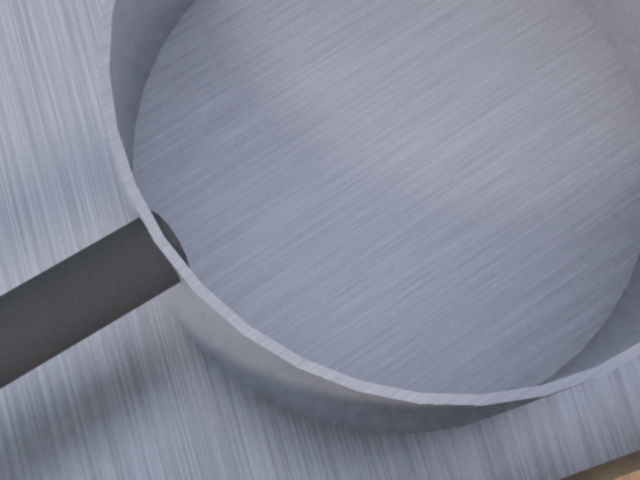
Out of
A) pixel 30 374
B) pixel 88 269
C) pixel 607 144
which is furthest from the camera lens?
pixel 607 144

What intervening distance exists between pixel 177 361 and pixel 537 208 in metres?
0.140

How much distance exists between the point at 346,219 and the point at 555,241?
7.6cm

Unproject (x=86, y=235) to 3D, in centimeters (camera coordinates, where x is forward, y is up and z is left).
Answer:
(52.3, 0.2, 8.2)

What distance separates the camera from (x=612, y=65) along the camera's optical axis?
0.551 meters

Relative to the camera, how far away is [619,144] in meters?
0.545

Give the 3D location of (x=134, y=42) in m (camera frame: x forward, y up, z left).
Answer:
(0.482, 0.064, 0.060)

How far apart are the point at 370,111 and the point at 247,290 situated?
0.262 ft

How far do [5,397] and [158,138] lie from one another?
0.105 metres

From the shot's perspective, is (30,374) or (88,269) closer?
(88,269)

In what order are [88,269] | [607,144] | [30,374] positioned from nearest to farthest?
[88,269] → [30,374] → [607,144]

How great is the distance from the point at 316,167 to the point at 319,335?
6.1cm

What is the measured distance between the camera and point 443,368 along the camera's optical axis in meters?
0.520

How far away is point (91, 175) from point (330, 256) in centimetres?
9.0

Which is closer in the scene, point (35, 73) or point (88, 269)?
point (88, 269)

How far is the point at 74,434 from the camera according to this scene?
1.666 feet

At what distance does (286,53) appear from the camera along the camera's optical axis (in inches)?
21.28

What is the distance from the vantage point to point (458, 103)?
542 mm

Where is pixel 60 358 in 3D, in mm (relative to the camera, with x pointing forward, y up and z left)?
(513, -41, 89)

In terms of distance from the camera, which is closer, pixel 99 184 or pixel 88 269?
pixel 88 269

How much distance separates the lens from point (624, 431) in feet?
1.724

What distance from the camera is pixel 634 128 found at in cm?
54.6

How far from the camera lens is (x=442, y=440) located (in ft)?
1.702
